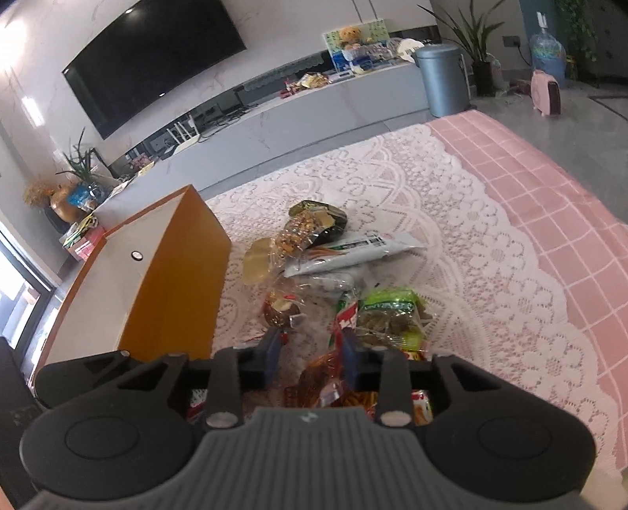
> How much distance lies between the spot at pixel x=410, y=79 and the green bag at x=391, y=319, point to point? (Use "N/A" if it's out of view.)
About 166.0cm
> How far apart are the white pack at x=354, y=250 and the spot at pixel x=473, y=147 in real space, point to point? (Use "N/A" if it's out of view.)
About 29.9cm
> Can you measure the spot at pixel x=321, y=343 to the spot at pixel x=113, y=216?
About 227.4cm
